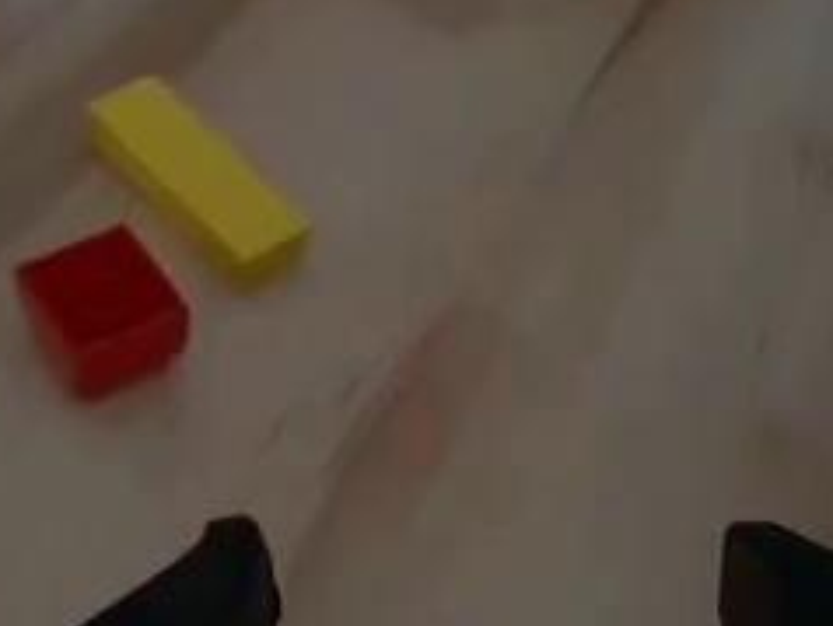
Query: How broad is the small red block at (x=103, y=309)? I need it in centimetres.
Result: About 3.5 centimetres
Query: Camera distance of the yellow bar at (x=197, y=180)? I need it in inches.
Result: About 12.6 inches
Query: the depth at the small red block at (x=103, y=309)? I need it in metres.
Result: About 0.279 metres
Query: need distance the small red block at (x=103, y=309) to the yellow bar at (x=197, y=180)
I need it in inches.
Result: About 2.3 inches
